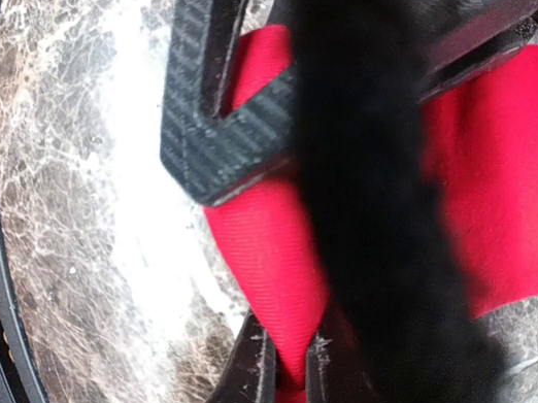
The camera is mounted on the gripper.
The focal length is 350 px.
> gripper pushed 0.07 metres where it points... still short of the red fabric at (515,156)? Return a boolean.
False
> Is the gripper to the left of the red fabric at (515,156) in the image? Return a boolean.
True
